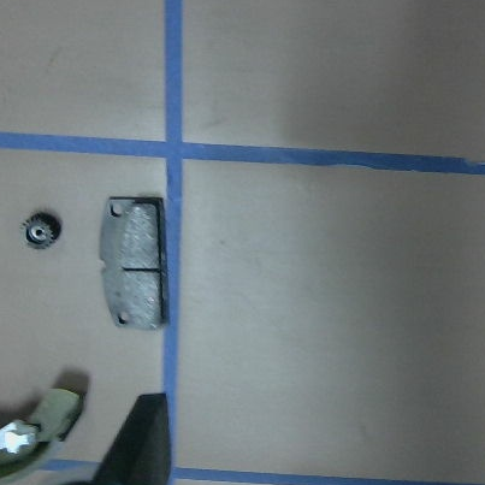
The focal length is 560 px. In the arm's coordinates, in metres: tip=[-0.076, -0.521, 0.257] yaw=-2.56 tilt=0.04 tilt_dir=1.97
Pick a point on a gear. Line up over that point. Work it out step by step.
Gear: pixel (41, 230)
Where the gripper would land: (313, 225)
Error right in the image ≈ -0.204 m
Error up in the image ≈ 0.000 m
Image right, in the arm's axes = (cos(yaw), sin(yaw)) = (cos(-2.56), sin(-2.56)) = (-0.836, -0.549)
Image up, in the arm's axes = (-sin(yaw), cos(yaw)) = (0.549, -0.836)
Move = error right × image right + error up × image up = -0.204 × (-0.836, -0.549) + 0.000 × (0.549, -0.836) = (0.171, 0.112) m
Target = tip + move = (-0.076, -0.521) + (0.171, 0.112) = (0.095, -0.409) m
Length of the move = √(0.171² + 0.112²) = 0.204 m
Lined up already (within 0.02 m)? 0.204 ≥ 0.02, so no
